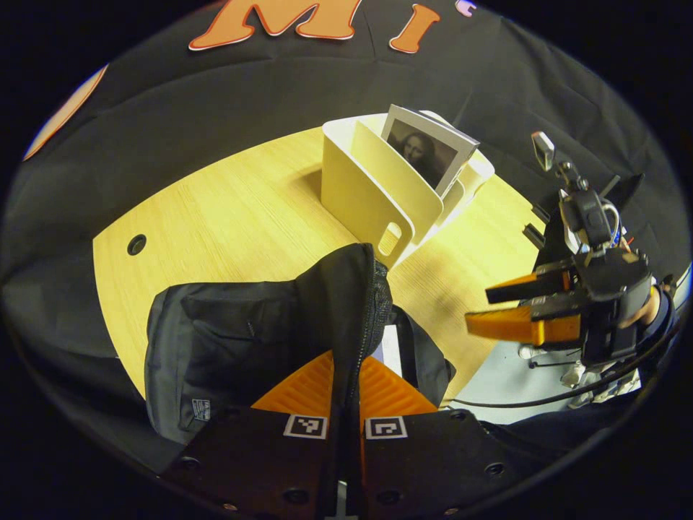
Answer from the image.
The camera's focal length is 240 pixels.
> Which is closer to where the photo was taken from, point 225,243 or point 516,367?
a: point 225,243
b: point 516,367
a
> Tell me the distance from the camera to point 344,137.
a: 37.5 centimeters
b: 21.6 centimeters
a
> Okay, point 468,190 versus point 201,246: which one's closer to the camera?
a: point 201,246
b: point 468,190
a
> How far is point 277,146 from where the picture was taken?
a: 14.2 centimeters
b: 22.5 centimeters
c: 35.6 centimeters
d: 56.3 centimeters
d
> Check: point 279,237 nearer than 26 centimeters to camera?
a: Yes
b: No
b
